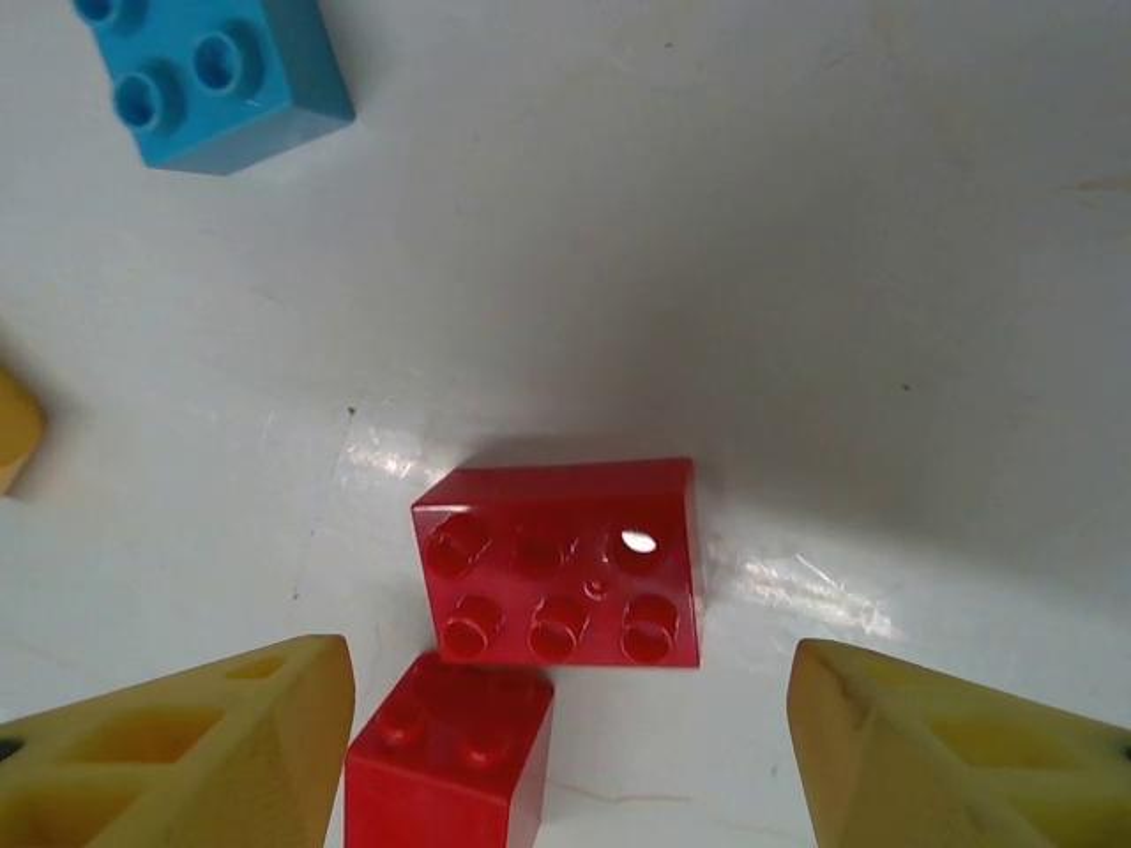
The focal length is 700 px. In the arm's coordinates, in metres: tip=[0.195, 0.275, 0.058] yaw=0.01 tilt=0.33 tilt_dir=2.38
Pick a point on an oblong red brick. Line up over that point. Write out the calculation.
Oblong red brick: pixel (562, 562)
Spot straight below the gripper: (604, 594)
Error right in the picture ~ -0.008 m
Error up in the picture ~ 0.005 m
Picture right, in the arm's axes = (cos(yaw), sin(yaw)) = (cos(0.01), sin(0.01)) = (1.000, 0.010)
Picture up, in the arm's axes = (-sin(yaw), cos(yaw)) = (-0.010, 1.000)
Move = error right * picture right + error up * picture up = -0.008 * (1.000, 0.010) + 0.005 * (-0.010, 1.000) = (-0.008, 0.005) m
Goal = tip + move = (0.195, 0.275) + (-0.008, 0.005) = (0.187, 0.280) m
Length of the move = sqrt((-0.008)**2 + 0.005**2) = 0.009 m
Lined up before the move (within 0.02 m)? 0.009 < 0.02, so yes
